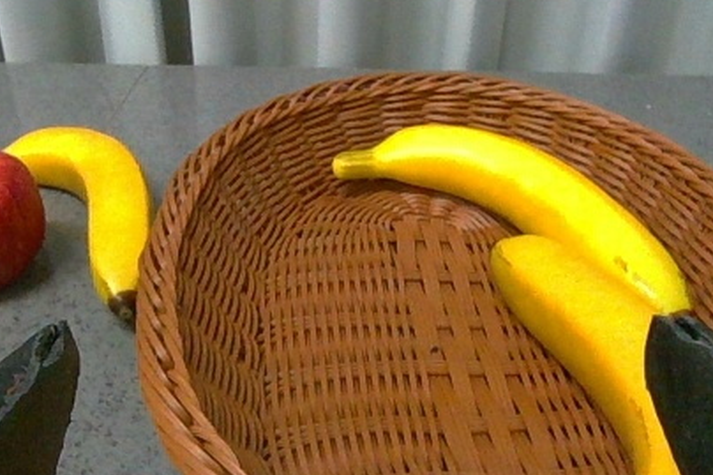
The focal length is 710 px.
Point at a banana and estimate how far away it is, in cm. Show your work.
Pixel: (500, 172)
Edge pixels: (383, 139), (671, 258)
Size in pixels = √((671 - 383)² + (258 - 139)²) = 312 px
Actual size ≈ 16.1 cm
Distance from the camera = focal length · actual size / size in pixels = 710 · 16.1 / 312 = 36.6 cm
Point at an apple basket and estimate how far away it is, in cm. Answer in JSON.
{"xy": [355, 405], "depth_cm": 27.9}
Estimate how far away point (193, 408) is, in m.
0.20
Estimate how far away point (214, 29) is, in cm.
63.5
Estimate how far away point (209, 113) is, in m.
0.55
